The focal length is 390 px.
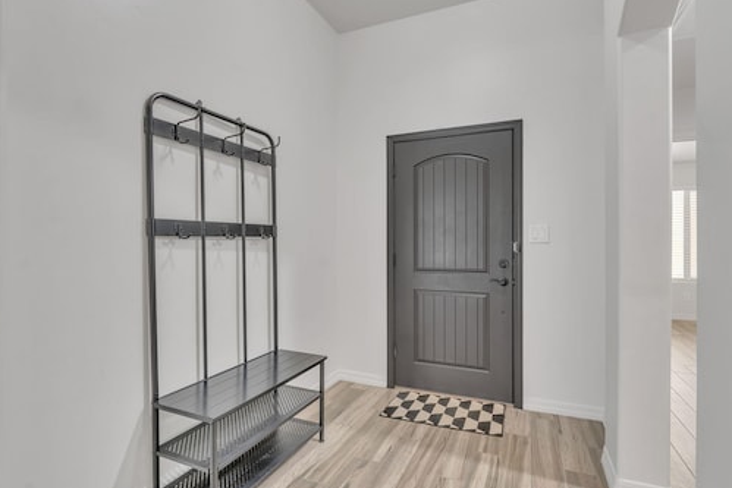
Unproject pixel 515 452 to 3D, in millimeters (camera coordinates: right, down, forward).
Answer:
(847, 1181, 2210)

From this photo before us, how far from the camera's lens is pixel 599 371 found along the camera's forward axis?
8.61ft

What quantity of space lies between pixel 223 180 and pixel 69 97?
31.5 inches

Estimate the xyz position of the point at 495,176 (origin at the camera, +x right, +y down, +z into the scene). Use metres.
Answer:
(0.95, -0.49, 2.90)

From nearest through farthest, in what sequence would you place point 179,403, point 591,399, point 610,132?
point 179,403 → point 610,132 → point 591,399

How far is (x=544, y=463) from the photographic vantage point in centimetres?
209

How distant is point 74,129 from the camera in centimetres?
145

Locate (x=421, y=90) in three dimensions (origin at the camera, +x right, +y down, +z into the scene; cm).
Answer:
(44, -122, 314)

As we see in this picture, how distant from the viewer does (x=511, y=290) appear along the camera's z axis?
285 cm

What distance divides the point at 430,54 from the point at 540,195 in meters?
1.40

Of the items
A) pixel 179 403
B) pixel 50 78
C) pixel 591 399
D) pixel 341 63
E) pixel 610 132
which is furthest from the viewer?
pixel 341 63

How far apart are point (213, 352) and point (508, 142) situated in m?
2.39

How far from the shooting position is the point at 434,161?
309 centimetres

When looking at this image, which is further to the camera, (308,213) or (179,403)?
(308,213)

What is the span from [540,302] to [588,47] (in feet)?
5.80

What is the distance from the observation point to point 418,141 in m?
3.15

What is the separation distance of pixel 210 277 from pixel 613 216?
80.2 inches

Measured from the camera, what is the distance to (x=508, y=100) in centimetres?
287

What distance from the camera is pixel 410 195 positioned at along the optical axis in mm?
3170

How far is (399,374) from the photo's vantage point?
126 inches

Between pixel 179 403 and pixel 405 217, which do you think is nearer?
pixel 179 403

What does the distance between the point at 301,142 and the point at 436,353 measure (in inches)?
76.0
